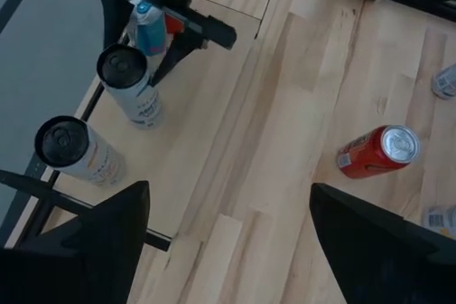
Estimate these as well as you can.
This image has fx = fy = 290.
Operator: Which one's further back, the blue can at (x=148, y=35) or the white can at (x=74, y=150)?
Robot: blue can
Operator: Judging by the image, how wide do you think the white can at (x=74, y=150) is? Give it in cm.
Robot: 5.5
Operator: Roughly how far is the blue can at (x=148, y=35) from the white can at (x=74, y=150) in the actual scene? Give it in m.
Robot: 0.188
